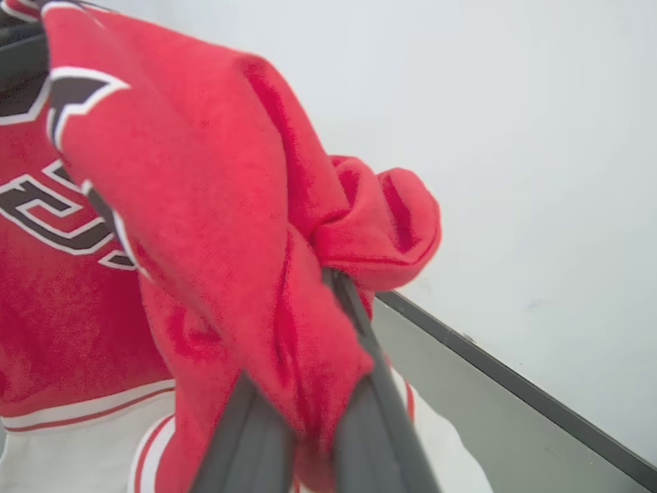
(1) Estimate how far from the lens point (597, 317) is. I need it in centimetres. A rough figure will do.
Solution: 53 centimetres
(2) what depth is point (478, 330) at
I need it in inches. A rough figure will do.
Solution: 27 inches
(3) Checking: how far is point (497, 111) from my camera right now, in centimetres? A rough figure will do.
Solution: 54 centimetres
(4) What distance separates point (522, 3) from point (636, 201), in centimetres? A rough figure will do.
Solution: 23 centimetres
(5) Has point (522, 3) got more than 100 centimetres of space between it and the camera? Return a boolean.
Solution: false
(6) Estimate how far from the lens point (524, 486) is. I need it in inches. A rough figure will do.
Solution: 25 inches
